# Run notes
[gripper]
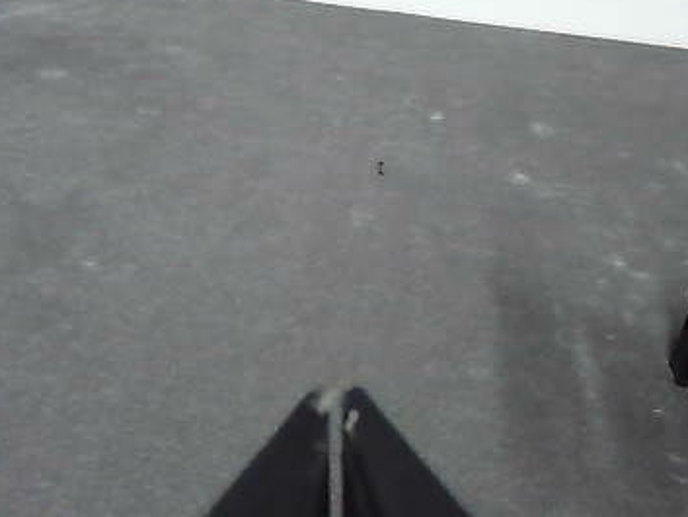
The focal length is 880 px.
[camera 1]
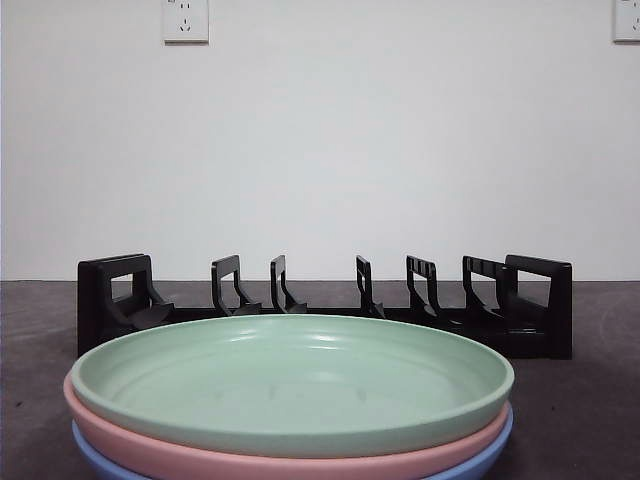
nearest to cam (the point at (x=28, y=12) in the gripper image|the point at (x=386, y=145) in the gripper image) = point at (x=386, y=145) in the gripper image
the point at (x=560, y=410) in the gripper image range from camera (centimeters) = 32.8
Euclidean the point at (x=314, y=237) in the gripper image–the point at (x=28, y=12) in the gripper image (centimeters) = 34.6
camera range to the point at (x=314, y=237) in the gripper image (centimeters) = 41.1
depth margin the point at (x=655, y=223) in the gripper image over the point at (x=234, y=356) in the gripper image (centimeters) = 12.0
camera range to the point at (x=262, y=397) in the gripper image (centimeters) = 31.8
